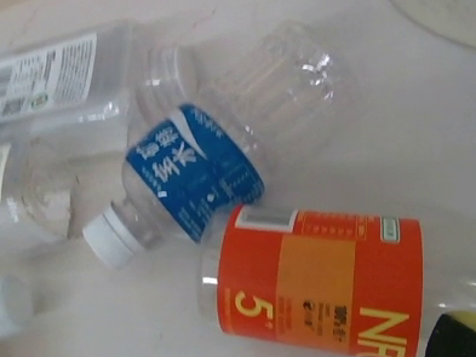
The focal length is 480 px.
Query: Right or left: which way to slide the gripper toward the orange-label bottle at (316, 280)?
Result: right
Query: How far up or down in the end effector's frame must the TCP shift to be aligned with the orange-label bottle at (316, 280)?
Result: 47 mm down.
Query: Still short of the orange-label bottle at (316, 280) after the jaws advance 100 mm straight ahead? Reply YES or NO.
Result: NO.
